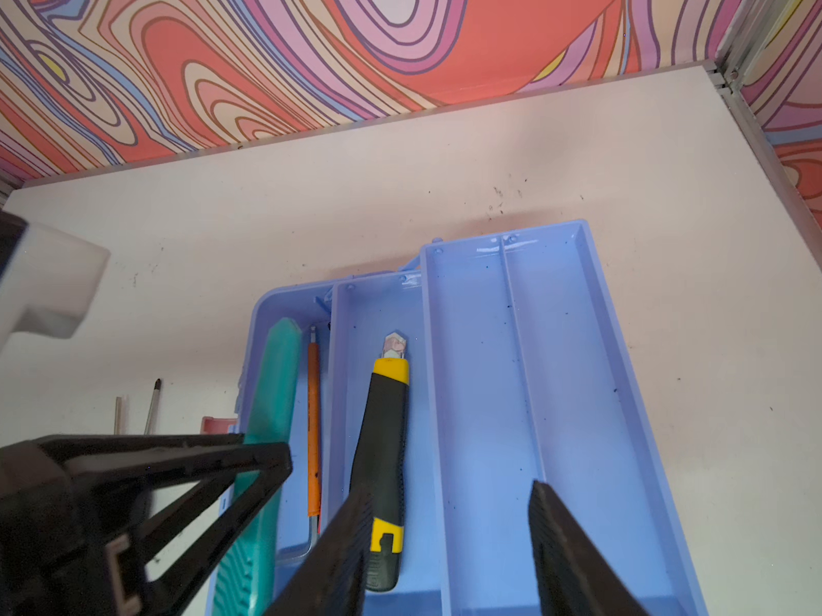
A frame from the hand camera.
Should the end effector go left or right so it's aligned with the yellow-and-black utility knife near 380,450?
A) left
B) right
A
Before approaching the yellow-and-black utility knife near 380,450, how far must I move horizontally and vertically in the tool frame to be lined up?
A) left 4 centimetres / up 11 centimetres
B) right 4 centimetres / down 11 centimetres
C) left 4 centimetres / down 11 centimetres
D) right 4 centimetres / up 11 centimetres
C
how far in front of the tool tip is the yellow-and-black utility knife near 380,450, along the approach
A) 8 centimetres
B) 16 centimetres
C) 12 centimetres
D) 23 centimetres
C
